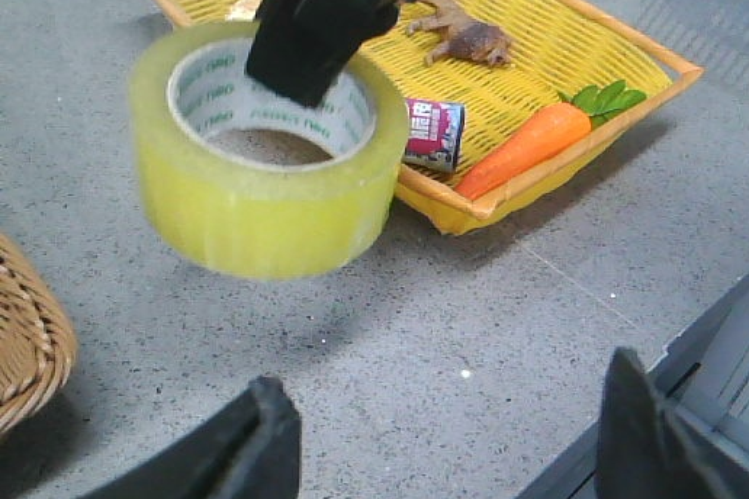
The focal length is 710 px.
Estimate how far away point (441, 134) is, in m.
0.472
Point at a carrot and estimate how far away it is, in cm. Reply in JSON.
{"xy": [526, 148], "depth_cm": 48.4}
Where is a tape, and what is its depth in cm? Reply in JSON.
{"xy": [267, 176], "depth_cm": 26.5}
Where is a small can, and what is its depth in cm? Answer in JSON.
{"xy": [433, 132], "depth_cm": 47.2}
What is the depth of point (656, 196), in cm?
53.7
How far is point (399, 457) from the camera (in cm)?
34.6
